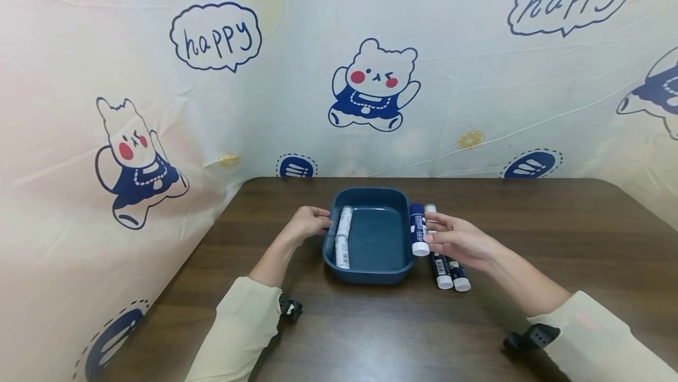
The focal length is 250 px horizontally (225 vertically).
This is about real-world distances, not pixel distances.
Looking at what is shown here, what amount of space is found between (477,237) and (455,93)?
349 millimetres

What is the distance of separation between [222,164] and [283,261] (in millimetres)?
393

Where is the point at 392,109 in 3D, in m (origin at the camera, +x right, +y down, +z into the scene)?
(0.102, -0.205, 0.568)

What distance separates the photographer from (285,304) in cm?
35.7

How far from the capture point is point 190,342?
1.183 ft

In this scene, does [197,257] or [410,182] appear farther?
[410,182]

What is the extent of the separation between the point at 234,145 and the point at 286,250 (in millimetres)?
386

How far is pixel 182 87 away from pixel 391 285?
1.934 ft

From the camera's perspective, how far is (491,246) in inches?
13.50

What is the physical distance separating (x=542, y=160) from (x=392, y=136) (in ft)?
1.316

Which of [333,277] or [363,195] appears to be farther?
[363,195]

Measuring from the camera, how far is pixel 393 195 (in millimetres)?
570

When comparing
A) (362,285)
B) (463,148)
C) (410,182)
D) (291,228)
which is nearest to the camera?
(291,228)

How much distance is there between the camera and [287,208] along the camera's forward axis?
0.646 metres

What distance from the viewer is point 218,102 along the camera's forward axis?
539mm

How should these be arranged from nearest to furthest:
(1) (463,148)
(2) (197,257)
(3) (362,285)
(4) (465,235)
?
1. (4) (465,235)
2. (3) (362,285)
3. (2) (197,257)
4. (1) (463,148)

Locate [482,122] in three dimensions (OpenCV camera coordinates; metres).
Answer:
(0.309, -0.173, 0.575)

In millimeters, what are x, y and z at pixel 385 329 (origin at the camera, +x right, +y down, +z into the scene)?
(57, 235, 379)

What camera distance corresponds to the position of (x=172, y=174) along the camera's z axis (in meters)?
0.462

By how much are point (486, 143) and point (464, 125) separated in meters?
0.089

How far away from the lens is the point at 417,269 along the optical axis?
1.541 ft

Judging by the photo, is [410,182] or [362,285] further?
[410,182]

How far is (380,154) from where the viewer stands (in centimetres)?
66.8
